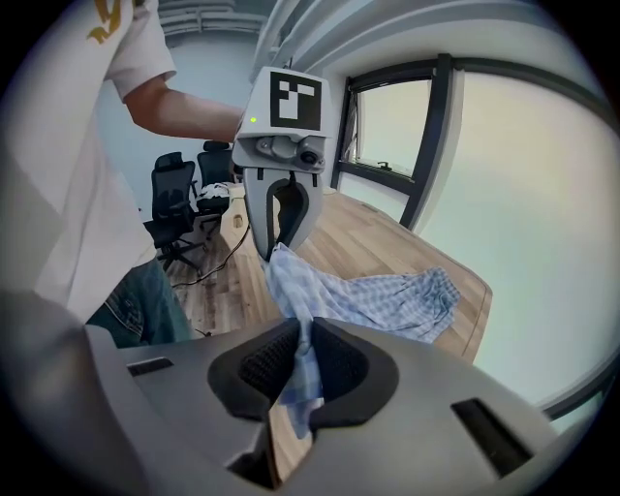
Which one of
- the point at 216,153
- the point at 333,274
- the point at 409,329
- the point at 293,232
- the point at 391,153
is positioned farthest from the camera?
the point at 216,153

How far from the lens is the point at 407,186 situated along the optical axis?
2.689ft

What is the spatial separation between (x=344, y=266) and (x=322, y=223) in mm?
241

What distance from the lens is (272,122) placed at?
10.3cm

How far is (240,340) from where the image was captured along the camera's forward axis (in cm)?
6.5

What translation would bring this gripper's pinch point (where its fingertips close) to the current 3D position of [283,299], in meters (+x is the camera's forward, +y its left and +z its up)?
(0.018, 0.014, 0.005)

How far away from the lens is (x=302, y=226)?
17.3cm

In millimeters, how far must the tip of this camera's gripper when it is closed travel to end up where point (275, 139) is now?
159

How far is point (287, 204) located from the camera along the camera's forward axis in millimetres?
194

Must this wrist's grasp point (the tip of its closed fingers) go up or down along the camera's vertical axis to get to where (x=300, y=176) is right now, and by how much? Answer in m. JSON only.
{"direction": "up", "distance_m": 0.132}

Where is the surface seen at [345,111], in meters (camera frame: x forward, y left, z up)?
(1.084, -0.360, 1.273)

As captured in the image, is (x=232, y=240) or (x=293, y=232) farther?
(x=232, y=240)

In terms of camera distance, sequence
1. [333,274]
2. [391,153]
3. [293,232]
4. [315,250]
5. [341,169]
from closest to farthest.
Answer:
[293,232] < [333,274] < [315,250] < [391,153] < [341,169]

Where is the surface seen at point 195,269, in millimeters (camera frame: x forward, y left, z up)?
(1174, 1053, -227)

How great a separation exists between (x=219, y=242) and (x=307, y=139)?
5.644ft

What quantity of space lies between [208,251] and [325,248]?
1.462 metres

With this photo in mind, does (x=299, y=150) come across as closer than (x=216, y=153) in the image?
Yes

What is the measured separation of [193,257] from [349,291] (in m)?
1.616

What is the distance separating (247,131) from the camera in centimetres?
9.9

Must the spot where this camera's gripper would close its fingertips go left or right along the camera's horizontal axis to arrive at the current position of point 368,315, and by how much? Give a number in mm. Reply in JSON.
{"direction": "right", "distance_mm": 113}

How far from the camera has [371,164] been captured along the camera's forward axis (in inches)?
48.15

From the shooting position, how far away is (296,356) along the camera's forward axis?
89 millimetres

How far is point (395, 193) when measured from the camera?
3.079 ft

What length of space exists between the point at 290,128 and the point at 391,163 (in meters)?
1.313

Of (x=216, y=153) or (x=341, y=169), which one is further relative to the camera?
(x=216, y=153)

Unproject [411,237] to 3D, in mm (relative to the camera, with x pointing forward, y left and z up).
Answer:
(542, -436, 33)

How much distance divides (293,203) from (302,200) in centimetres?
2.0
